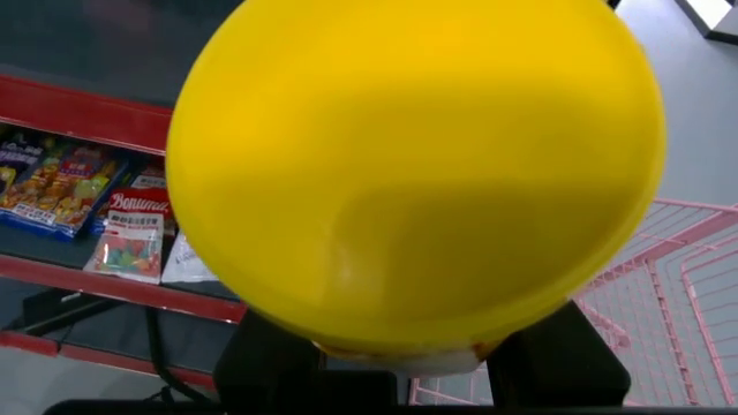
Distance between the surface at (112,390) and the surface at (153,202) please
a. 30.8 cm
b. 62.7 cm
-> b.
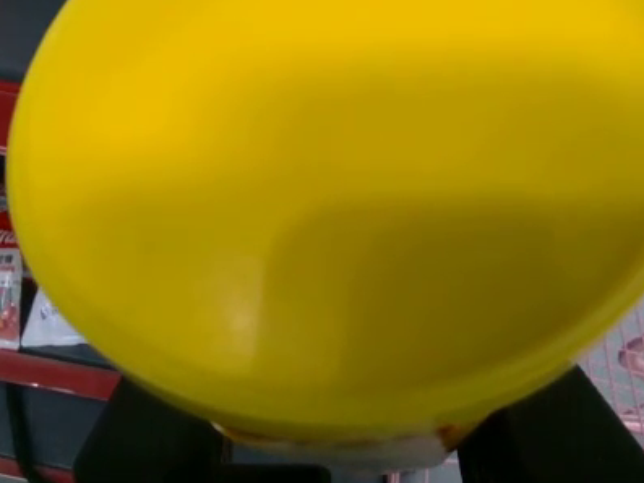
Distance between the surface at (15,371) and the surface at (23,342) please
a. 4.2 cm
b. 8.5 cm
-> a.
